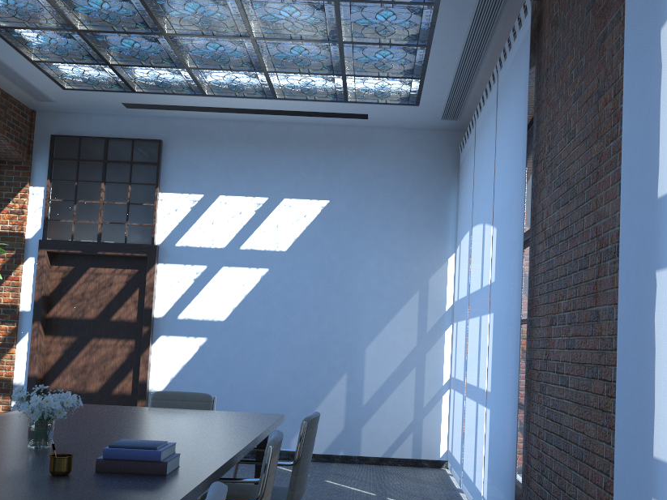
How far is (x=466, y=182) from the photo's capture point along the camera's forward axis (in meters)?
7.78

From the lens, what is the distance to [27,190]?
8.79 m

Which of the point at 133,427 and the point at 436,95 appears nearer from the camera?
the point at 133,427

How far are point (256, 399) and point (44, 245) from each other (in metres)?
3.10

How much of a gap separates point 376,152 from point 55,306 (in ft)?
13.9

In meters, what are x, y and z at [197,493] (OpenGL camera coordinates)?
(-0.53, -0.95, -2.77)

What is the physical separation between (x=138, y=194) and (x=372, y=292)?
3009mm

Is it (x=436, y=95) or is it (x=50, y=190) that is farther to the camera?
(x=50, y=190)

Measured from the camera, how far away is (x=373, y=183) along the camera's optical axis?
8631mm

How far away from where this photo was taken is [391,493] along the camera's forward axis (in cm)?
662

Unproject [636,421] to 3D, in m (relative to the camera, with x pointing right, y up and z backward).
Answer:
(1.07, -0.60, -2.46)

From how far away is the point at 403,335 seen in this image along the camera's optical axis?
8369 millimetres

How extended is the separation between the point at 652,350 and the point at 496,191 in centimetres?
350

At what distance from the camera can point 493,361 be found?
5.42m

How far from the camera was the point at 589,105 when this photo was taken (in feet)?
11.7

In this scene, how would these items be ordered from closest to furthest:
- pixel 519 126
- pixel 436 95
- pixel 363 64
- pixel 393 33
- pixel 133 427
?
pixel 133 427 → pixel 519 126 → pixel 393 33 → pixel 363 64 → pixel 436 95

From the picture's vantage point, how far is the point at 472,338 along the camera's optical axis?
21.9ft

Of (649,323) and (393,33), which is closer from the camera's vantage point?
(649,323)

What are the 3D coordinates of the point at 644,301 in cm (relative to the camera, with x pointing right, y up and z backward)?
(109, -18, -246)

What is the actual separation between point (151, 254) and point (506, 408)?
5.12m

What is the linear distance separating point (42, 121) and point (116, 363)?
305 centimetres

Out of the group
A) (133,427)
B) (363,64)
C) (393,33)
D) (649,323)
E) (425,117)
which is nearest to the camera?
(649,323)

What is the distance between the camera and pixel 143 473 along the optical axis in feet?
9.70
